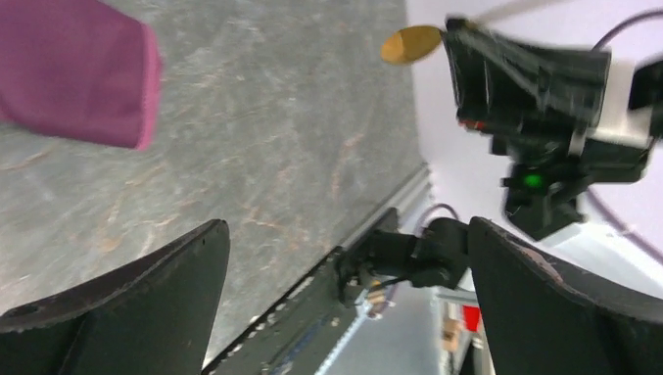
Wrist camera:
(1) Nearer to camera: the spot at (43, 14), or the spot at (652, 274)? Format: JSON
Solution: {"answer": "spot at (43, 14)"}
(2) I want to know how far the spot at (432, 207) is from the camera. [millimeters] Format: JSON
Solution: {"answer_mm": 894}
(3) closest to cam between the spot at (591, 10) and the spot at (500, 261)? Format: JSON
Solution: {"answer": "spot at (500, 261)"}
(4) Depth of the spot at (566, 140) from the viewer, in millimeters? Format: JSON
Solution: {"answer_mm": 312}
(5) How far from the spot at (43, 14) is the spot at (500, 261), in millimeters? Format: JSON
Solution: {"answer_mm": 251}
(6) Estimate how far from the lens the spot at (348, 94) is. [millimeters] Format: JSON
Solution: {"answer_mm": 561}
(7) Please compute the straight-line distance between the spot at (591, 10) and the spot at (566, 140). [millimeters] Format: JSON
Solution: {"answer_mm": 460}
